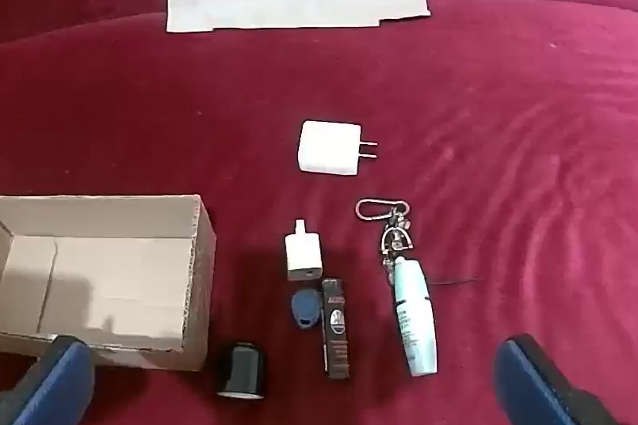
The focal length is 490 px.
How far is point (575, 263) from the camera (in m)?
0.379
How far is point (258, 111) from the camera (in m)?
0.474
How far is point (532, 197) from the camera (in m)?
0.411
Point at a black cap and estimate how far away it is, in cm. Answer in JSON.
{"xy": [242, 373], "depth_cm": 32.2}
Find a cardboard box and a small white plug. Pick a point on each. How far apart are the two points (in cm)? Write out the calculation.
Cardboard box: pixel (118, 272), depth ≈ 39.1 cm
Small white plug: pixel (303, 255), depth ≈ 37.5 cm
Difference in the image plane ≈ 15.8 cm
Depth difference = 39.1 − 37.5 = 1.6 cm
Straight-line distance = √(difference in the image plane² + depth difference²) = √(15.8² + 1.6²) = 15.9 cm
